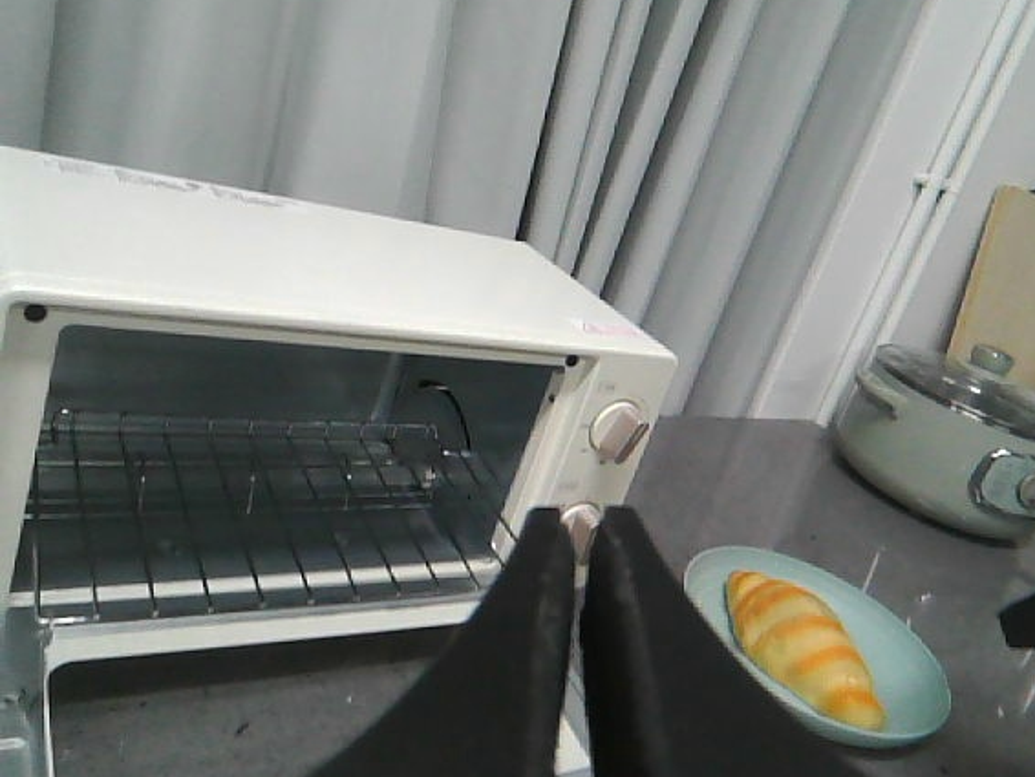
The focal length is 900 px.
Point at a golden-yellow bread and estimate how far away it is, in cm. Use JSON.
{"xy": [794, 637], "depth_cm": 63.0}
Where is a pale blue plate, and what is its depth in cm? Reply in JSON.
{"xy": [911, 690], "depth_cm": 67.0}
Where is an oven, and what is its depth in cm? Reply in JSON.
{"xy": [289, 415], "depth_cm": 61.1}
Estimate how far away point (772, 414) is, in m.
1.150
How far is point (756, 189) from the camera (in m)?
0.956
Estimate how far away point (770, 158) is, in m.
0.942
